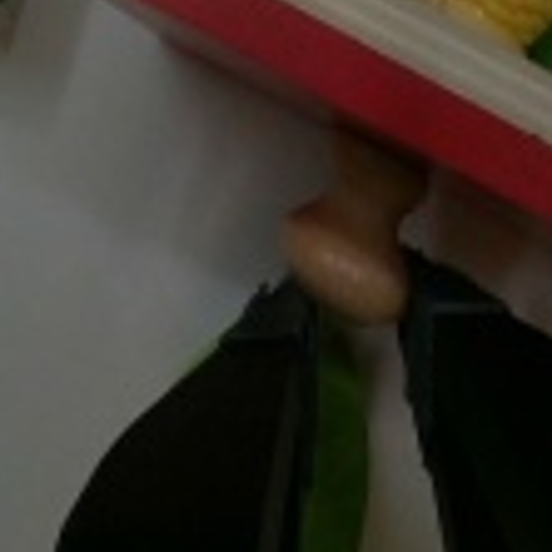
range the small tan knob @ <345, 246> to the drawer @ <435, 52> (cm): 4
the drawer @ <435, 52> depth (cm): 9
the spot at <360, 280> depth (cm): 12
